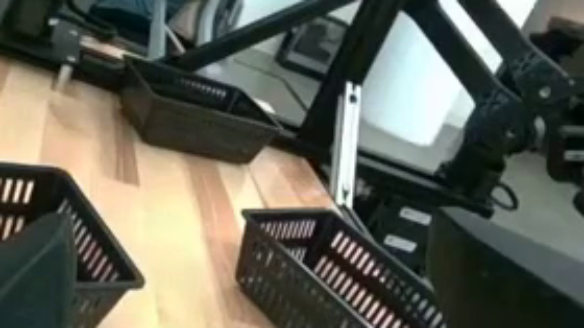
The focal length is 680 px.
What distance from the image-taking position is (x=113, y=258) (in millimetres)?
356

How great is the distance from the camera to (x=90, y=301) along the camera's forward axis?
0.334 m

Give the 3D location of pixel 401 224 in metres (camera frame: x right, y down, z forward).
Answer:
(0.143, 0.080, 0.952)

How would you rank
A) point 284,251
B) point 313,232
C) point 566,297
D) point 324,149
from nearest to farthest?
point 566,297, point 284,251, point 313,232, point 324,149

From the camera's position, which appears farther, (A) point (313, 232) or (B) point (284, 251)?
(A) point (313, 232)

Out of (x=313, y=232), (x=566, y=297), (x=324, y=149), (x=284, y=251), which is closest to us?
(x=566, y=297)

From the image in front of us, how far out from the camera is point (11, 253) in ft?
0.276

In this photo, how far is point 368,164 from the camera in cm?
91.0

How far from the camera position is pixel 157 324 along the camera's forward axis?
0.411 meters

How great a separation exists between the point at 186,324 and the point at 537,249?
0.357 metres

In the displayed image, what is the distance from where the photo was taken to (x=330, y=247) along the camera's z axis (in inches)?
22.21

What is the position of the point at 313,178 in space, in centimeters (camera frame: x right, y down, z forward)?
(2.2, 1.6, 81.0)

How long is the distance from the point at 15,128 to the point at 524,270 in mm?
539

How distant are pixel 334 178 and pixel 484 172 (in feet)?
0.877

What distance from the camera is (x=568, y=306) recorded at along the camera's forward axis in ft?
0.257

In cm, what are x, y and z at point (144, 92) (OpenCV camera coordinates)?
(-14.9, -7.1, 66.6)

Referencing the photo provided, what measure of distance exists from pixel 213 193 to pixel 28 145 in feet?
0.581

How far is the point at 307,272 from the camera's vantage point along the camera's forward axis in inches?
17.99

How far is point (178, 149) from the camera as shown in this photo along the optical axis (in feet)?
2.251

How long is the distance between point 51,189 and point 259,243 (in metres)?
0.154

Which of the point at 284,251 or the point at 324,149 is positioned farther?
the point at 324,149

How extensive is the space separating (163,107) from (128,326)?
0.996 ft
